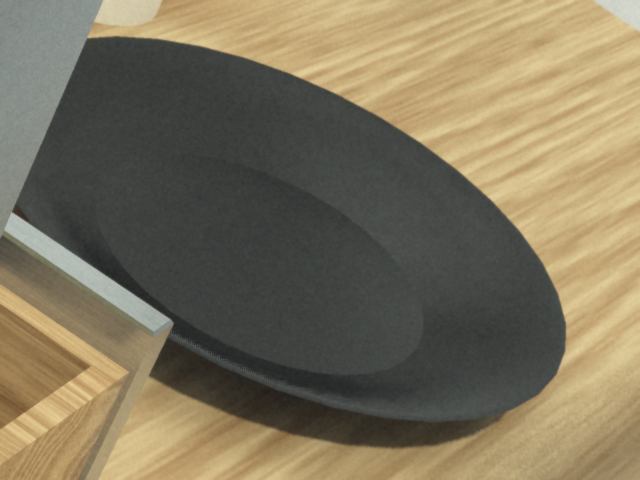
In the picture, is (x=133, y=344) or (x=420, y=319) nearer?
(x=133, y=344)

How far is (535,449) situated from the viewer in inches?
34.88

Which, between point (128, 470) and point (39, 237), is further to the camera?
point (128, 470)

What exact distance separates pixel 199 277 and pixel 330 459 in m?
0.09

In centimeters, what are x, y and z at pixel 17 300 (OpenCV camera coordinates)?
(-8.3, 1.7, 68.8)

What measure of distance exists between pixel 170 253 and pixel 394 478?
0.391ft

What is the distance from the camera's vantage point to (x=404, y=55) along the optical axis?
111.7 centimetres

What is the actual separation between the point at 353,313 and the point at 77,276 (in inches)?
9.23

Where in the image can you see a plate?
[293,235]

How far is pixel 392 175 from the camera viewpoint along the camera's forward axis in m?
0.98

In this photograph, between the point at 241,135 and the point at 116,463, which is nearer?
the point at 116,463

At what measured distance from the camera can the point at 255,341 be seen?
85.9 cm

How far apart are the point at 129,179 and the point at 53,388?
0.24 m

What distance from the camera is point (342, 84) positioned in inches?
41.96

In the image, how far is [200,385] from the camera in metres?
0.83

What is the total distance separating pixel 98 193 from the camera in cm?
89.7

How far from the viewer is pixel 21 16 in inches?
16.84

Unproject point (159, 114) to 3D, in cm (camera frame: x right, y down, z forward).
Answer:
(-6.1, -4.8, 95.2)
